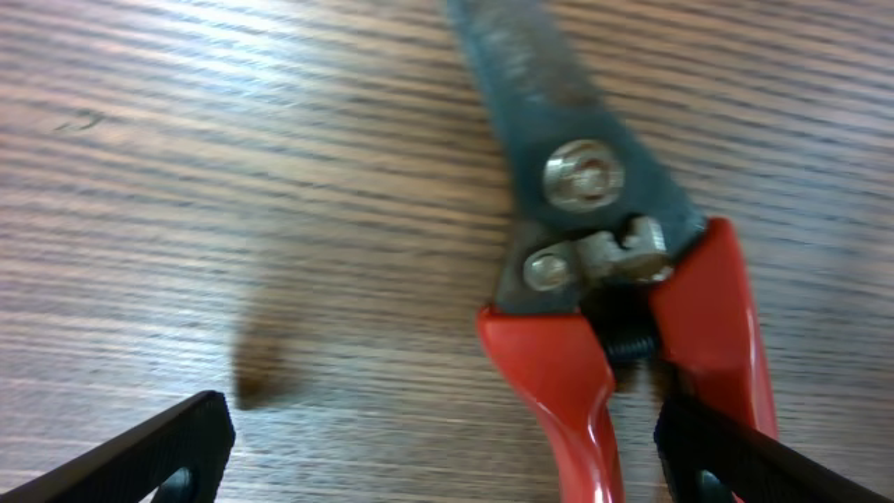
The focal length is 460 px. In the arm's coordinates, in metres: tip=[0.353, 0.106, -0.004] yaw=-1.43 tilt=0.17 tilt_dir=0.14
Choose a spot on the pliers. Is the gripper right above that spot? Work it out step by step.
Pliers: pixel (622, 285)
Going straight down, the gripper lands at: (443, 389)
Error right in the image ≈ 0.036 m
Error up in the image ≈ 0.028 m
Image right, in the arm's axes = (cos(yaw), sin(yaw)) = (cos(-1.43), sin(-1.43)) = (0.140, -0.990)
Image up, in the arm's axes = (-sin(yaw), cos(yaw)) = (0.990, 0.140)
Move = error right × image right + error up × image up = 0.036 × (0.140, -0.990) + 0.028 × (0.990, 0.140) = (0.033, -0.032) m
New position = tip + move = (0.353, 0.106) + (0.033, -0.032) = (0.386, 0.074) m
Distance to move = √(0.033² + (-0.032)²) = 0.046 m
Lined up (within 0.02 m)? 0.046 ≥ 0.02, so no
